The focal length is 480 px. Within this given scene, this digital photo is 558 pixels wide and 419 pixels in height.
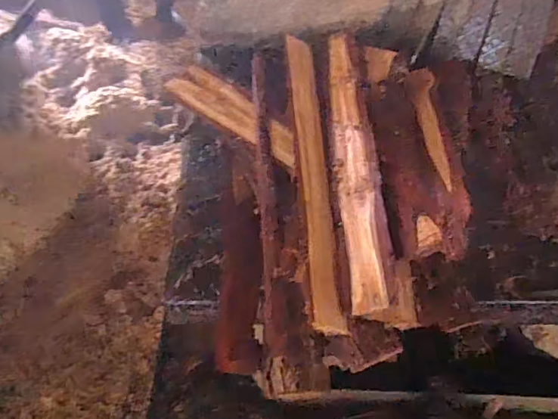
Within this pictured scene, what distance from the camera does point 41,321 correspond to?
1.512m

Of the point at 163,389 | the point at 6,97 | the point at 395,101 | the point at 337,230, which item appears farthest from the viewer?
the point at 6,97

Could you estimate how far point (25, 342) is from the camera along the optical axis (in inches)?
57.24

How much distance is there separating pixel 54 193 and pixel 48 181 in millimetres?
52

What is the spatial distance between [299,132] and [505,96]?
1.409ft

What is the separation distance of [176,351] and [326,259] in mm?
904

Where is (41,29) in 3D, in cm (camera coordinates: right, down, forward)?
(-114.8, -87.0, 232.5)

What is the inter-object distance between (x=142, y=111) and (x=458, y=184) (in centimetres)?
163.3

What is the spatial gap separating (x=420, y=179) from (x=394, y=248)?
11.7 cm

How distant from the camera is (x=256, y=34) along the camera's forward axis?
2.910 ft

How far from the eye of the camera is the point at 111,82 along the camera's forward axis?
2123 mm

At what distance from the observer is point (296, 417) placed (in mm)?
1280

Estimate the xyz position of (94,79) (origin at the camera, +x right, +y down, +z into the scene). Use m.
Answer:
(-0.825, -0.581, 2.158)

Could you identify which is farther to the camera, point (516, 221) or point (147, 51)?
point (147, 51)

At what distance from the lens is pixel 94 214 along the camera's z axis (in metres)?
1.709

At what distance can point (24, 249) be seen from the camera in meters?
1.699

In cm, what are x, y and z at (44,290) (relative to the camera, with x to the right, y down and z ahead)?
(-77.9, 27.0, 159.8)

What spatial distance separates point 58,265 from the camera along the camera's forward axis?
165.4cm

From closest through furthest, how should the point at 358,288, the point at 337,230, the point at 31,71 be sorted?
the point at 358,288
the point at 337,230
the point at 31,71

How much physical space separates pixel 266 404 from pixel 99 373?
496 millimetres

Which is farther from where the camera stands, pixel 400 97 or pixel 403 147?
pixel 400 97

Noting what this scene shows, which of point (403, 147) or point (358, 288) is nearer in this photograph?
point (358, 288)

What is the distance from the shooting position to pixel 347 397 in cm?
128.9
